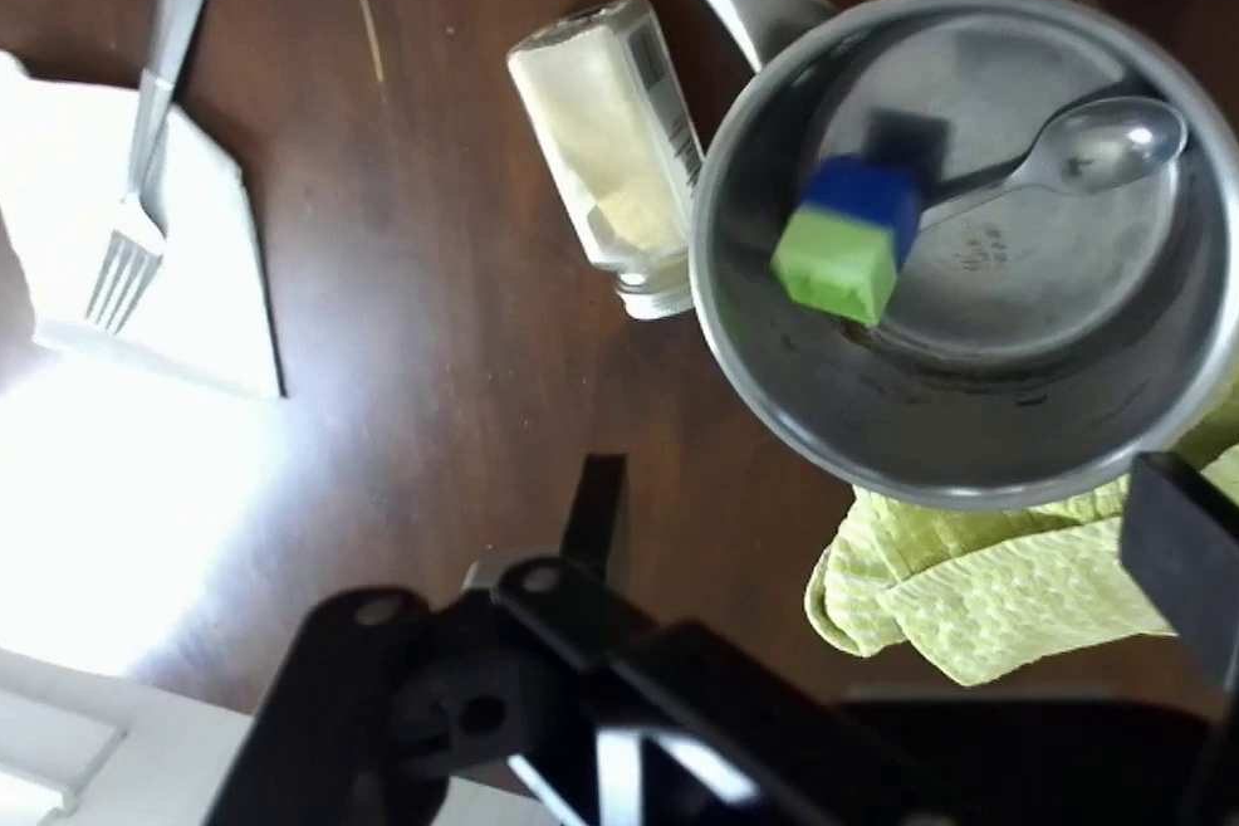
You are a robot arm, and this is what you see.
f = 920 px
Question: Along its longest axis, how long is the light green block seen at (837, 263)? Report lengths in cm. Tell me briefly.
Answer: Looks like 5.5 centimeters.

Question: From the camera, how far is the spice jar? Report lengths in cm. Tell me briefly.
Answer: The depth is 31.5 centimeters.

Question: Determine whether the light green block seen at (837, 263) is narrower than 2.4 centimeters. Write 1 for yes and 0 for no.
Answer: 0

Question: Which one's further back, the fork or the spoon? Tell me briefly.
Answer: The fork is farther.

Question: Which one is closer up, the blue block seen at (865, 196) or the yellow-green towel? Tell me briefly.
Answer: It looks like the blue block is nearer.

